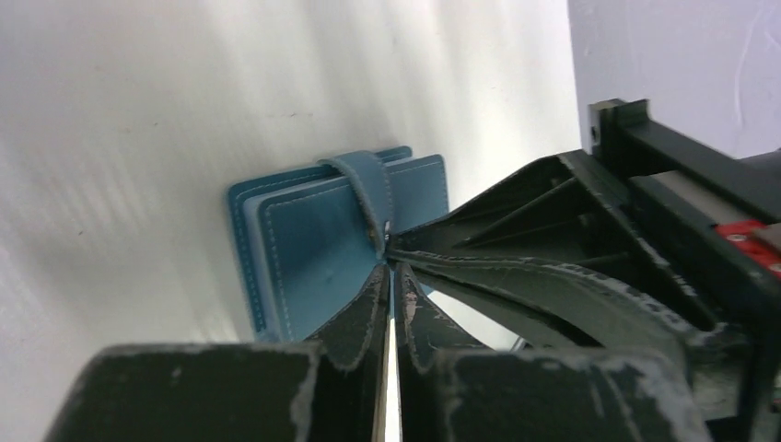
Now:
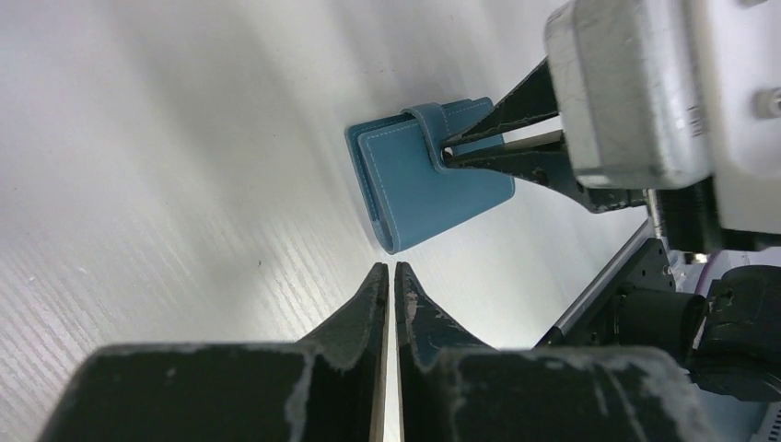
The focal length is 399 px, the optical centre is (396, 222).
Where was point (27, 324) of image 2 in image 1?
out of view
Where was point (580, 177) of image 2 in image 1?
moved
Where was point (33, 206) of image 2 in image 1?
out of view
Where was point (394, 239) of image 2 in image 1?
hidden
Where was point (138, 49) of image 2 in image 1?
out of view
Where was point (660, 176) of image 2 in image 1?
moved
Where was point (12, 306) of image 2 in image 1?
out of view
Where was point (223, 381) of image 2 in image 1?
on the gripper
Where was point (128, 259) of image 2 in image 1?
out of view
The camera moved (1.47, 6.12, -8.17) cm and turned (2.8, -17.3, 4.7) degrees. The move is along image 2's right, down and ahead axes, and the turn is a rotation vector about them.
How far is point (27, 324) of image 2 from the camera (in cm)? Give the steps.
In image 1: out of view, so can't triangulate
Depth by eye ≈ 15.8 cm
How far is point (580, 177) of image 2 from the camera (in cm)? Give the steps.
In image 1: it moved, so can't triangulate
Depth by eye ≈ 9.5 cm
